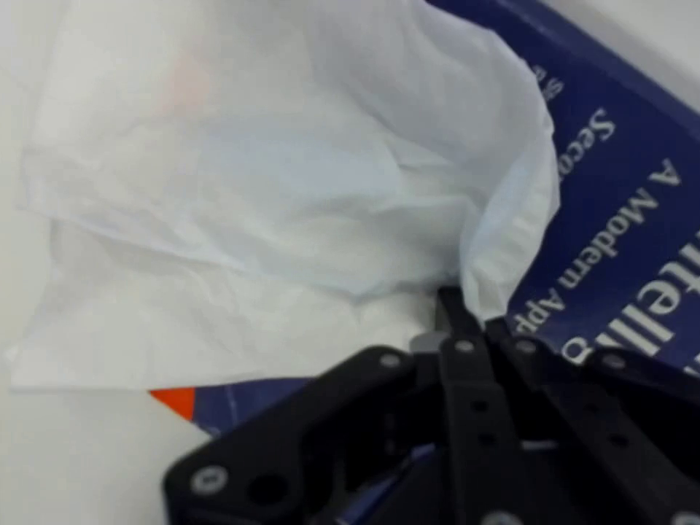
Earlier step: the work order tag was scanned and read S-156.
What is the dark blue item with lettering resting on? A pale, whitish surface
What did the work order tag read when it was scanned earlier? The work order tag read S-156.
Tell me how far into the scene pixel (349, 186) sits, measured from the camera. 16.3 centimeters
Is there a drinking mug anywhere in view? No, there is no drinking mug in view.
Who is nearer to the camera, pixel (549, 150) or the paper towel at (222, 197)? pixel (549, 150)
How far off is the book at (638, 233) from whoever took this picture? 14.9 centimeters
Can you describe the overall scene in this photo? A black mechanical gripper reaches in from the bottom edge and pinches a thin, white, tissue-like sheet. Below the sheet is a dark blue printed cover with white lettering and a bit of orange, resting on a pale surface.
